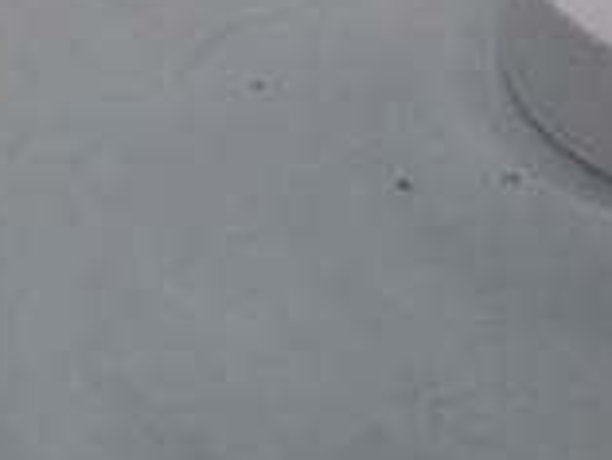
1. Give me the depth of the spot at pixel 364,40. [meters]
0.213
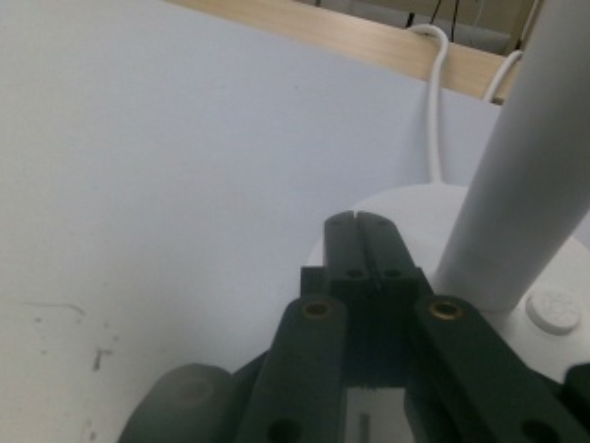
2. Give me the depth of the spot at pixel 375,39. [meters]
0.320
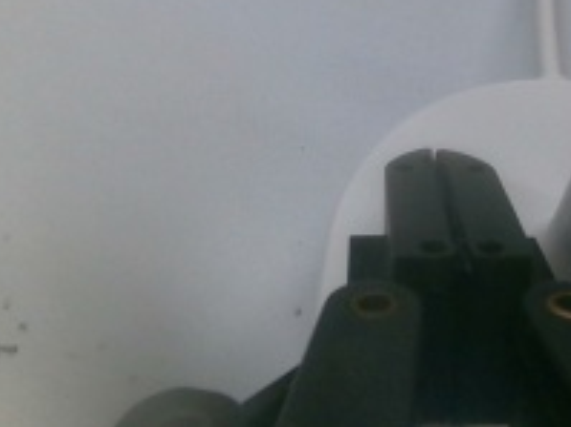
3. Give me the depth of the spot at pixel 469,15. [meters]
0.191
